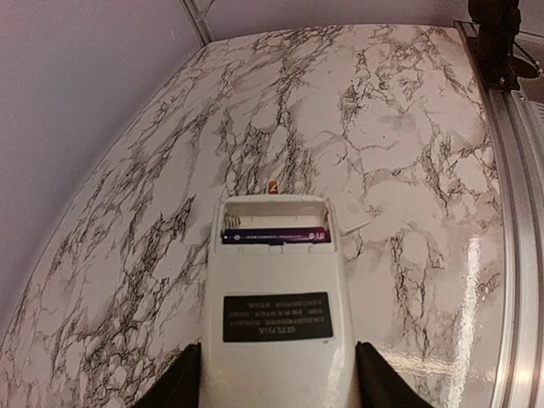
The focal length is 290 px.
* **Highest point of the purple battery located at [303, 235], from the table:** 169 mm
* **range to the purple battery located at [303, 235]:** 119 mm
